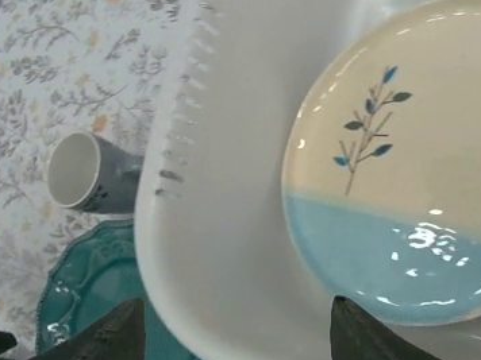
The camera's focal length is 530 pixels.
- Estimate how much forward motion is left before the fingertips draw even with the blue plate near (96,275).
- roughly 20.9 centimetres
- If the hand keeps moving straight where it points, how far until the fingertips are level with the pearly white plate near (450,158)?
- roughly 16.1 centimetres
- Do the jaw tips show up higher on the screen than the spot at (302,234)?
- no
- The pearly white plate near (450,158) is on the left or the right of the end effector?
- right
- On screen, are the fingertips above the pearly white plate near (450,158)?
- no
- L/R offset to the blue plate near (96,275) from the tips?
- 13.4 centimetres to the left
